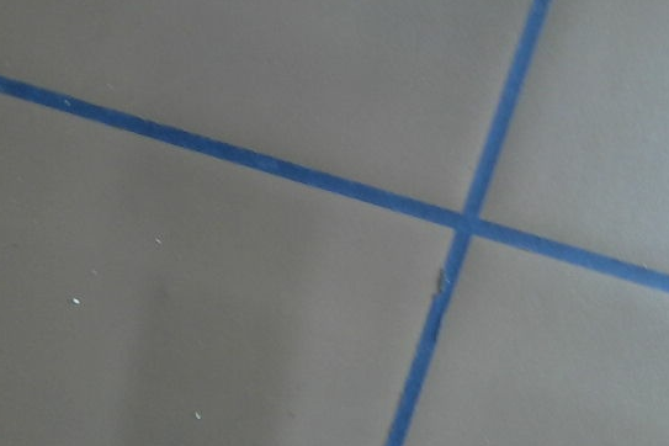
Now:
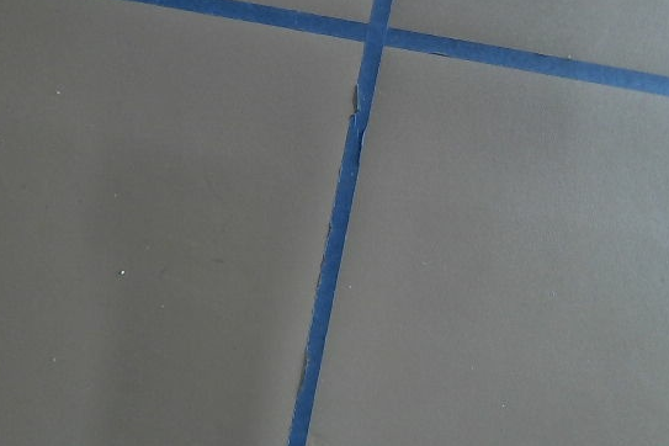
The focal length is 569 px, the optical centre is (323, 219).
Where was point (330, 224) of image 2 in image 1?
[403, 395]
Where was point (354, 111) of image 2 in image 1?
[437, 291]
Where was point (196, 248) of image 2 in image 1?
[272, 402]
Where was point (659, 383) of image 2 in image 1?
out of view
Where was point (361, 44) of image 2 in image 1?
[451, 231]
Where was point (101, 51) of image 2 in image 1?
[205, 207]
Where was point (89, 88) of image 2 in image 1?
[189, 240]
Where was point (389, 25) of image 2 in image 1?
[480, 216]
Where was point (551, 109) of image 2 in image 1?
[623, 312]
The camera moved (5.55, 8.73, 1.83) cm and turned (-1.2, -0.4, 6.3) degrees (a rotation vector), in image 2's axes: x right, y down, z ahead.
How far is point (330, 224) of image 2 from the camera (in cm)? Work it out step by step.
Same point in image 1: (403, 395)
Lens distortion: small
With the camera's turn undone = (403, 395) rotated by (1.2, 0.4, -6.3) degrees = (425, 372)
Disparity in y = 372 − 224 = 148 px
Pixels from centre = 372 − 219 = 153 px
Depth = (focal length × move down − pixels from centre × move ahead) ÷ disparity = (569 × 8.73 − 153 × 1.83) ÷ 148 = (4967.37 − 279.99) ÷ 148 = 4687.38 ÷ 148 = 31.7 cm
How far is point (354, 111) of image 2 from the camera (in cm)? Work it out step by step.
Same point in image 1: (437, 291)
Lens distortion: small
With the camera's turn undone = (437, 291) rotated by (1.2, 0.4, -6.3) degrees = (447, 266)
Disparity in y = 266 − 111 = 155 px
Pixels from centre = 266 − 219 = 47 px
Depth = (focal length × move down − pixels from centre × move ahead) ÷ disparity = (569 × 8.73 − 47 × 1.83) ÷ 155 = (4967.37 − 86.01) ÷ 155 = 4881.36 ÷ 155 = 31.5 cm
